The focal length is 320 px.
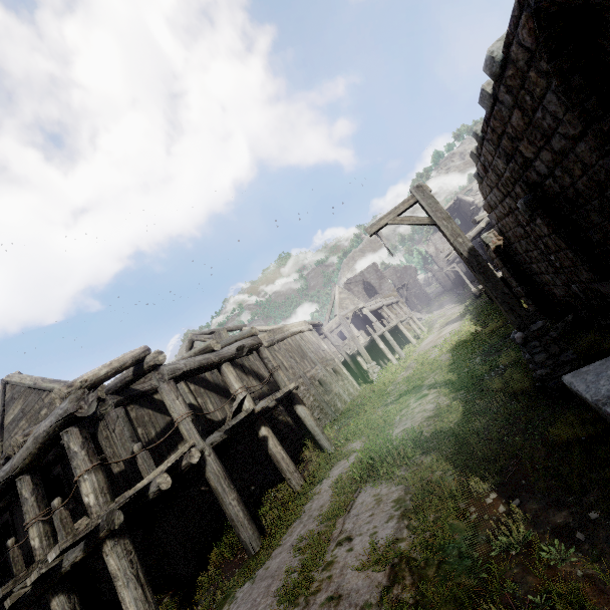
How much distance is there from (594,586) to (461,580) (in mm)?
1265

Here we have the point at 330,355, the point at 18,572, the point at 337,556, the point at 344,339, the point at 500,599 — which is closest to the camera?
the point at 500,599

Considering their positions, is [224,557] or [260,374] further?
[260,374]

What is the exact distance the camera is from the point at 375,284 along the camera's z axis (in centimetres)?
4734

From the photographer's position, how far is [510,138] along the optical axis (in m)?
6.51

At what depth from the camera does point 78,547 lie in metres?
5.77

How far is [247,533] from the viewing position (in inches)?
283

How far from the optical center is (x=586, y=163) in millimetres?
5135

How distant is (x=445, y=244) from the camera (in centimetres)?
6599

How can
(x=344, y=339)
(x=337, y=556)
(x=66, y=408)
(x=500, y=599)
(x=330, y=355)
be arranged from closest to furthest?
(x=500, y=599), (x=337, y=556), (x=66, y=408), (x=330, y=355), (x=344, y=339)

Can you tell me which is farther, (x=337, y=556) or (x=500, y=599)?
(x=337, y=556)

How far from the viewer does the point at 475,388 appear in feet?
28.6

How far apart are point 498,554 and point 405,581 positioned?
3.52 ft

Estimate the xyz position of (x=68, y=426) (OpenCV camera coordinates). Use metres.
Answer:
(-4.68, 2.42, 6.34)

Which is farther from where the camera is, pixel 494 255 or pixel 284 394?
pixel 494 255

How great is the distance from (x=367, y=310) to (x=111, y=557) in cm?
2379

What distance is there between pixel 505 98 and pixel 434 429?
21.3ft

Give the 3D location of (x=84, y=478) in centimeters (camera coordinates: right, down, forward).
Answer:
(-409, 321, 595)

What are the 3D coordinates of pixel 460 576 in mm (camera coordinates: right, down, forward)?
(1661, 2910, 3525)

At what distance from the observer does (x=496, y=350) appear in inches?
438

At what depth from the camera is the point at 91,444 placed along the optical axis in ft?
20.9

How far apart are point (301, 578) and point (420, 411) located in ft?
17.6

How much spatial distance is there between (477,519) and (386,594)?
4.78ft
